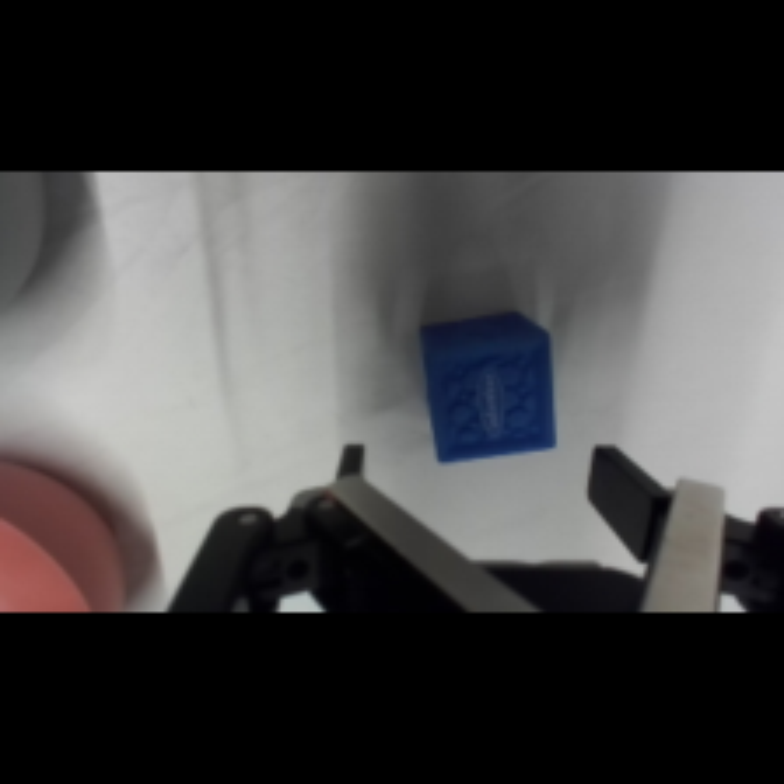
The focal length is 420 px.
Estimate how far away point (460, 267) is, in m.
0.215
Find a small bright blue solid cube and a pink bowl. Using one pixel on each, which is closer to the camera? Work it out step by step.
Small bright blue solid cube: at (488, 379), depth ≈ 17.8 cm
Pink bowl: at (40, 509), depth ≈ 22.0 cm
Comparison: 17.8 < 22.0
Closer to the camera: small bright blue solid cube
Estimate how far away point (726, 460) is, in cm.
24.2
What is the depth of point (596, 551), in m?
0.265
